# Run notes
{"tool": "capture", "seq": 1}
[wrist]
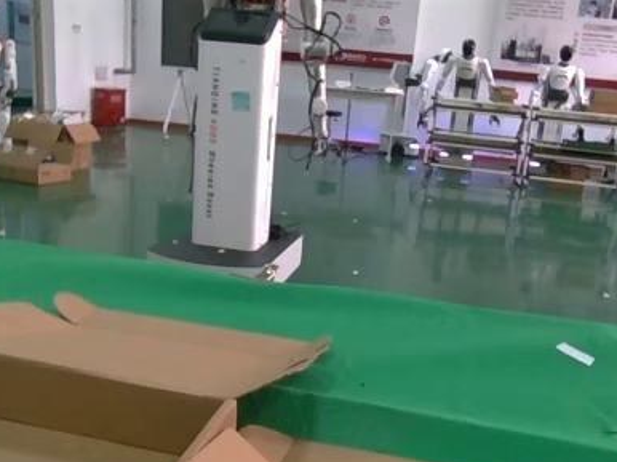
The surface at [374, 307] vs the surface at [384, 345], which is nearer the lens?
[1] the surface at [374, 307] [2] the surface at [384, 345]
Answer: [2]
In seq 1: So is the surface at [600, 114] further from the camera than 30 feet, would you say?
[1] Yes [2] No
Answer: [2]
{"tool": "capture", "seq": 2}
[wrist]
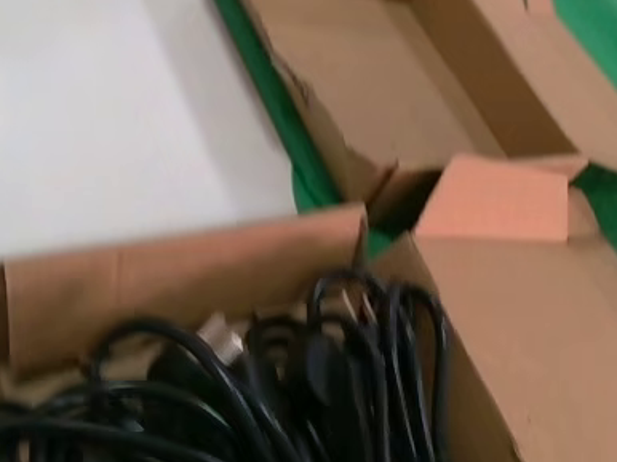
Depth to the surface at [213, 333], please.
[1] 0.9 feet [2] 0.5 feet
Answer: [1]
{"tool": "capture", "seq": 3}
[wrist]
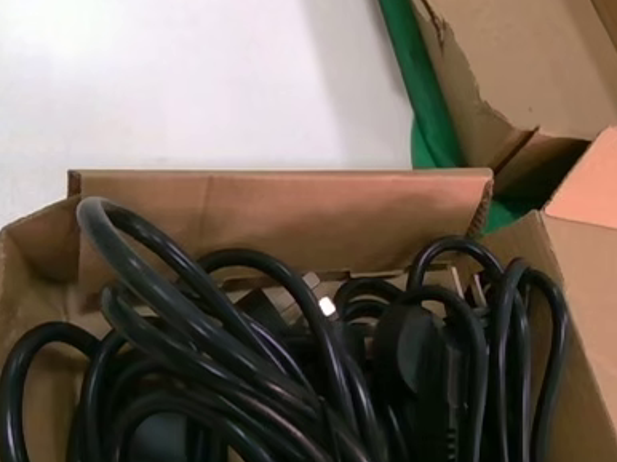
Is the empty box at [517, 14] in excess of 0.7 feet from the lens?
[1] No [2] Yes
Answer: [2]
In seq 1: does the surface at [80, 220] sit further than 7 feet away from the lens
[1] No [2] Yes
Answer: [2]
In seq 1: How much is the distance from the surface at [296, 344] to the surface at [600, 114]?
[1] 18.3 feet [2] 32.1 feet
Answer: [1]
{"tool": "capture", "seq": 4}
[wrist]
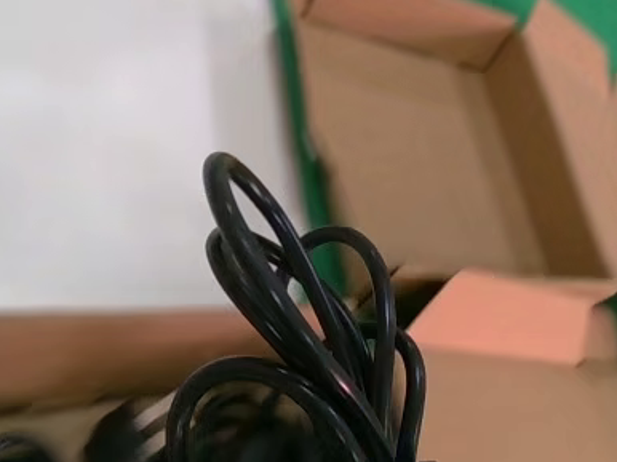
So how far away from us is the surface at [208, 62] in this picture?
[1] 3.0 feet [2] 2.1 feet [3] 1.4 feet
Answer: [3]
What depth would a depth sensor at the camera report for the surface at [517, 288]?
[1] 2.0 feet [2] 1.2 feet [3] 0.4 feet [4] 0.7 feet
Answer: [2]
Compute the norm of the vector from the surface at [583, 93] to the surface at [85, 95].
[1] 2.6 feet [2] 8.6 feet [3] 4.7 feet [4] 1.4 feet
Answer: [4]
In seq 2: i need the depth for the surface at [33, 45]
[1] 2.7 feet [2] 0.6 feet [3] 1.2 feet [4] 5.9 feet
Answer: [3]
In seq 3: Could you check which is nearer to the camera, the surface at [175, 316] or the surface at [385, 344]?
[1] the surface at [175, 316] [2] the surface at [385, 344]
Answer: [1]
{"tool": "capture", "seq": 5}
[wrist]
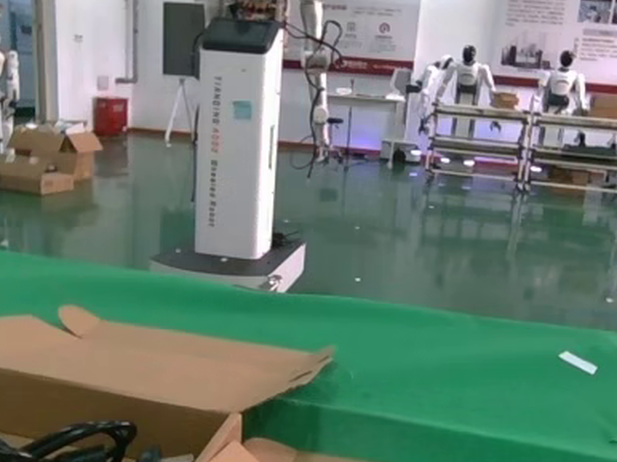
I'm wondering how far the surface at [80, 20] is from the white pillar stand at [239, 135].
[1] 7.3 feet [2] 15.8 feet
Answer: [2]
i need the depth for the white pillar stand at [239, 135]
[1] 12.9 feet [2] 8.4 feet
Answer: [2]
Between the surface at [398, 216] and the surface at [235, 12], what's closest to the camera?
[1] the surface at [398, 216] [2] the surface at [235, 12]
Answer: [2]
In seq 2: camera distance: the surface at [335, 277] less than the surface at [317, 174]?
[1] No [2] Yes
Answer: [2]
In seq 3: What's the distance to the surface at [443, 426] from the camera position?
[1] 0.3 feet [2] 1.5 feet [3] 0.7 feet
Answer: [3]
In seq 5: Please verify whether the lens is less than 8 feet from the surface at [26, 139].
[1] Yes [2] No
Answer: [2]
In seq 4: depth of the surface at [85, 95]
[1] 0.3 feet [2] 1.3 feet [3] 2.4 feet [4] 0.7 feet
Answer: [2]
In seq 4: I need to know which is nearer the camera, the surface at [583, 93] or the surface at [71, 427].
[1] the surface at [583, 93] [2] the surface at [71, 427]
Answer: [2]
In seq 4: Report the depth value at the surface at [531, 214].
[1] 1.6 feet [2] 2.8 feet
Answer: [1]
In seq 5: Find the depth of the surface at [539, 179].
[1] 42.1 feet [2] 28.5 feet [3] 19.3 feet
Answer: [3]
